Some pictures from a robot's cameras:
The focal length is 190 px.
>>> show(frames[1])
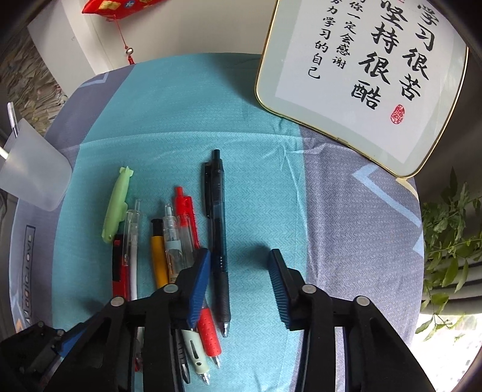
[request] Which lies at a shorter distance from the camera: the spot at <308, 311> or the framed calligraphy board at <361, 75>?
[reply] the spot at <308, 311>
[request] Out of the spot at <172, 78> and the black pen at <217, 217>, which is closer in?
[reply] the black pen at <217, 217>
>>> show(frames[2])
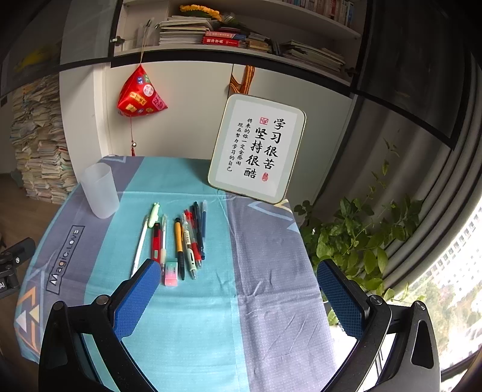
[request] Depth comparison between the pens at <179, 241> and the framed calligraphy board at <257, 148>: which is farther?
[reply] the framed calligraphy board
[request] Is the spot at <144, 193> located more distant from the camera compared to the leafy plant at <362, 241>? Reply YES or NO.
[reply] NO
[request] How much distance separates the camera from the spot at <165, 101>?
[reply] around 594 millimetres
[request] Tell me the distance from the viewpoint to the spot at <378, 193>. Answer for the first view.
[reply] around 142 millimetres
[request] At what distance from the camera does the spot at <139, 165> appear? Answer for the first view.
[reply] around 150 millimetres
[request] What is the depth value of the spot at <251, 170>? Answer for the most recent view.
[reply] around 436 millimetres
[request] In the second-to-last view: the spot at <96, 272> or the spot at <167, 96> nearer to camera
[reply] the spot at <96, 272>
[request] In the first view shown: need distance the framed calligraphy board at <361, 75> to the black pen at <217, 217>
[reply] around 172 millimetres
